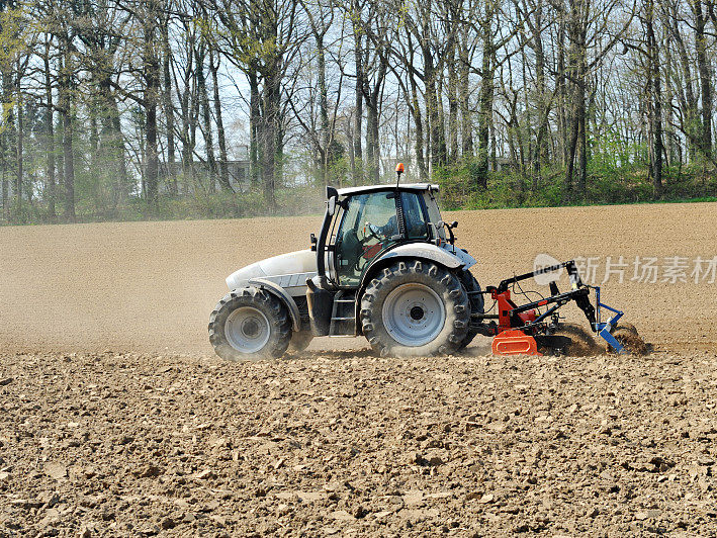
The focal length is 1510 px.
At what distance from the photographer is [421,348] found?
53.2 feet

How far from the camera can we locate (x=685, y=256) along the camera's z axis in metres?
33.8

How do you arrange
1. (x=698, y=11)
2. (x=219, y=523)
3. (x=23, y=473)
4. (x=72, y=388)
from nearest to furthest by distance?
(x=219, y=523), (x=23, y=473), (x=72, y=388), (x=698, y=11)

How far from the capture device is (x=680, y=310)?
2405 cm

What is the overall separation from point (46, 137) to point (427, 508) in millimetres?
61291

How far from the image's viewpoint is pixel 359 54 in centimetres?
6206

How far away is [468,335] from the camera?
56.5ft

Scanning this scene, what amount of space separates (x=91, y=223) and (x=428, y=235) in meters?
34.7

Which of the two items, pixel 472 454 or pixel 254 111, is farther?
pixel 254 111

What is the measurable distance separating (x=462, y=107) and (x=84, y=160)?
19.2m

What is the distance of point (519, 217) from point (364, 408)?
32455 millimetres

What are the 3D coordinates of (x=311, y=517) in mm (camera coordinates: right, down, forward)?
(-251, 1338, 8163)

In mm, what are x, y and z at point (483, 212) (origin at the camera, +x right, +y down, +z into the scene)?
(3891, -1741, 47015)

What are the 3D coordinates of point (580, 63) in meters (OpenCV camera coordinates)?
(8.06, -7.45, 54.90)

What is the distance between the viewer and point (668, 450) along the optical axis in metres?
9.83

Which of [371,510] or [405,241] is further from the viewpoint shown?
[405,241]

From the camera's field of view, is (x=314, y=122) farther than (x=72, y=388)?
Yes

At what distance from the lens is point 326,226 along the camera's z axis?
16.8 m

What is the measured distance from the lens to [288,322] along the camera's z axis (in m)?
17.3

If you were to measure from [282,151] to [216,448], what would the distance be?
5358cm

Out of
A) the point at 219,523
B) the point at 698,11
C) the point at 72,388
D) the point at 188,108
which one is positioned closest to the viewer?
the point at 219,523

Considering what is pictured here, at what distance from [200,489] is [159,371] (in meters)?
7.03

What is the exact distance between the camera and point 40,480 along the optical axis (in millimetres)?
9305
